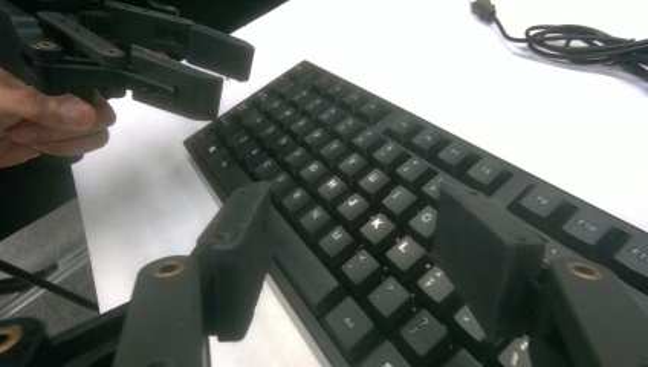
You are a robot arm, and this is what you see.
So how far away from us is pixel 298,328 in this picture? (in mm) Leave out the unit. 161
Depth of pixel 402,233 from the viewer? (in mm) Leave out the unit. 159
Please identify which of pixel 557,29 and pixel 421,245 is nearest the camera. pixel 421,245
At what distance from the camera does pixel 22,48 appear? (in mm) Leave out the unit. 139
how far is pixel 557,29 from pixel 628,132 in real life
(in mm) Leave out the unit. 104
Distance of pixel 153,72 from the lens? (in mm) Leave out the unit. 149
